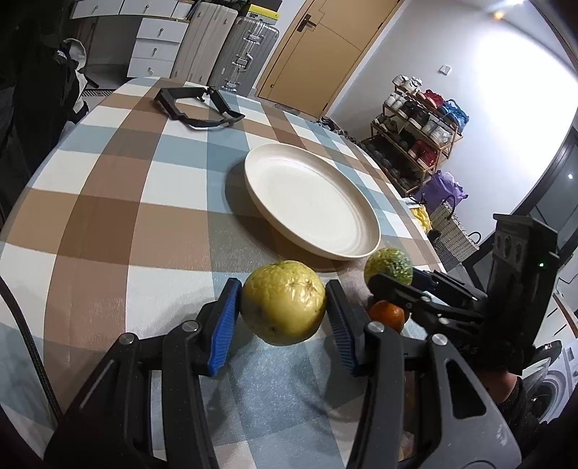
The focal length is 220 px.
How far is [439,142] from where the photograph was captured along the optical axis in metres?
1.399

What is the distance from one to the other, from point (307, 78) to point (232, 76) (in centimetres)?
126.3

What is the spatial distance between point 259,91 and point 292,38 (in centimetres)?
81.6

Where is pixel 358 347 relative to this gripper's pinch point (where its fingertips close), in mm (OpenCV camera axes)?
(27, 8, -64)

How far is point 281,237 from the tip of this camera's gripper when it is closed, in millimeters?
115

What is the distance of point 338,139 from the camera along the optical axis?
653 mm

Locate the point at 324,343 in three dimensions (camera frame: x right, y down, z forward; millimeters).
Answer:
(37, 107, 179)

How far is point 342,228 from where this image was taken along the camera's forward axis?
0.309 m

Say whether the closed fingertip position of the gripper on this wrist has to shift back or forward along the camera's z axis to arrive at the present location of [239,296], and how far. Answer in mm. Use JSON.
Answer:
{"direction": "back", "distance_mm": 20}

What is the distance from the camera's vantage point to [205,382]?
115mm

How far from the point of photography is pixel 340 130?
7.416 ft

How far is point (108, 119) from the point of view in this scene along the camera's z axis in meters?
0.227

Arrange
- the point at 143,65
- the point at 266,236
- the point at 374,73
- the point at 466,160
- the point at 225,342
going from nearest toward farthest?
the point at 225,342, the point at 266,236, the point at 143,65, the point at 466,160, the point at 374,73

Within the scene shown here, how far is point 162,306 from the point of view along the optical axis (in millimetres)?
136

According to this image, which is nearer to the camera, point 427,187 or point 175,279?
point 175,279

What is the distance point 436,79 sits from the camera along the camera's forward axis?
1.543 m

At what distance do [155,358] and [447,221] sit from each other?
56.11 inches

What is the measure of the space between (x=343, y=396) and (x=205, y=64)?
2037mm

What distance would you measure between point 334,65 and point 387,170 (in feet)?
5.465

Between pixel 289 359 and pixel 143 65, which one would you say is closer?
pixel 289 359

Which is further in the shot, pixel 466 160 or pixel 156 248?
pixel 466 160

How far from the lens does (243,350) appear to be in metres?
0.144

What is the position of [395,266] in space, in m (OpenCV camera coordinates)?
(0.105, 0.037, 0.188)

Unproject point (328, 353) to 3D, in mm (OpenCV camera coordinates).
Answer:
(40, 114, 173)

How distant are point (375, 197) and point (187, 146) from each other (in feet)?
1.313

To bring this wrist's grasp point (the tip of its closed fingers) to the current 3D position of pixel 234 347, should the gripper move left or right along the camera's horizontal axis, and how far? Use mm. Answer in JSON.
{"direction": "left", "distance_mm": 36}

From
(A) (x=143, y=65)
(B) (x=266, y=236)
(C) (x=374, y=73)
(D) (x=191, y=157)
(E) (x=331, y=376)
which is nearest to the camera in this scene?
(E) (x=331, y=376)
